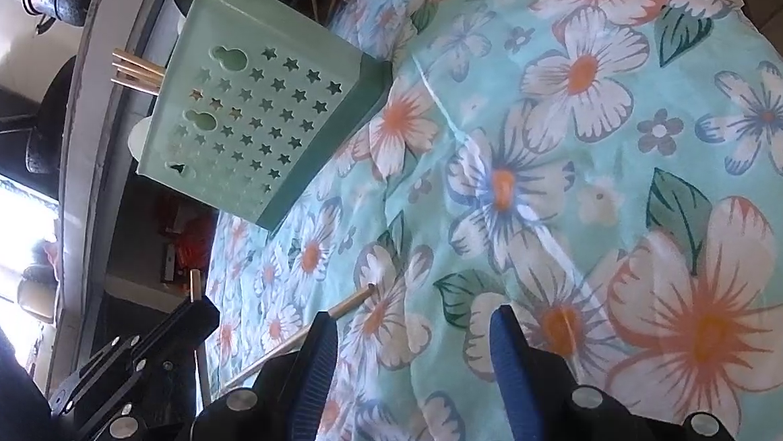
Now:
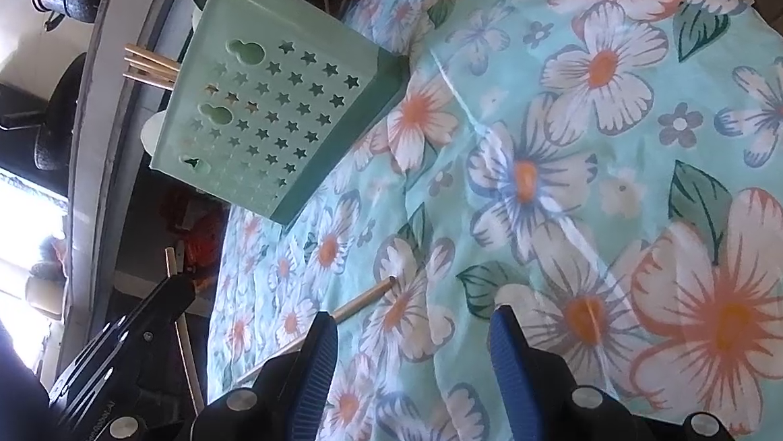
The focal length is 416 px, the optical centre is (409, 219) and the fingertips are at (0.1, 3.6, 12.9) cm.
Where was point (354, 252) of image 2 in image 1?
[335, 259]
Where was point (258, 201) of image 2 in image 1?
[244, 206]
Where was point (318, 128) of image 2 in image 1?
[301, 134]
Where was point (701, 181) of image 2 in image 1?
[681, 189]
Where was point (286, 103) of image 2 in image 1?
[270, 109]
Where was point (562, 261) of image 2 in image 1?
[538, 271]
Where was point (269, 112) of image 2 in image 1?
[253, 118]
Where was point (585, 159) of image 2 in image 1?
[563, 167]
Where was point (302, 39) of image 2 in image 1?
[285, 45]
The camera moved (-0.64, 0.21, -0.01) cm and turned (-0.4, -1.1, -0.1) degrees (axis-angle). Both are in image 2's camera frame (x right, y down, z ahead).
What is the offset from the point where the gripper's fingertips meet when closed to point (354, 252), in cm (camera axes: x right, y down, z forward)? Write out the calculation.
Match in image 1: (335, 259)
Lens distortion: small
Corrected for the turn = (335, 259) rotated by (0.4, 1.1, 0.1) degrees = (343, 256)
Parallax in x = 343 - 354 = -11 px
Pixels from centre = 343 - 409 = -66 px
Depth = (focal length · move right - pixels from centre · move ahead) / parallax = (416 · (-0.64) - (-66) · (-0.01)) / (-11) = (-266.24 - 0.66) / (-11) = -266.9 / (-11) = 24.3 cm
Right of the camera = (x - centre x) · depth / focal length = (354 - 409) · 24.3 / 416 = -3.2 cm
Down from the camera = (y - centre y) · depth / focal length = (252 - 219) · 24.3 / 416 = 1.9 cm
From the fingertips = (right, down, depth) - fingertips = (-3.2, 1.9, 24.3) - (0.1, 3.6, 12.9) = (-3.3, -1.7, 11.4) cm
Would closing now pinch that exact spot? no
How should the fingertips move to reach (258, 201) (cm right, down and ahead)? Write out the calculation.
Match in image 1: (244, 206)
Lens distortion: small
Corrected for the turn = (244, 206) rotated by (0.4, 1.1, 0.1) degrees = (253, 203)
Parallax in x = 253 - 258 = -5 px, too small to triangulate
Estimated depth ≈ 34.6 cm
Right of the camera ≈ -13.2 cm
Down from the camera ≈ -1.6 cm
From the fingertips = (right, down, depth) - fingertips = (-13.2, -1.6, 34.6) - (0.1, 3.6, 12.9) = (-13.3, -5.2, 21.7) cm
Would closing now pinch that exact spot? no
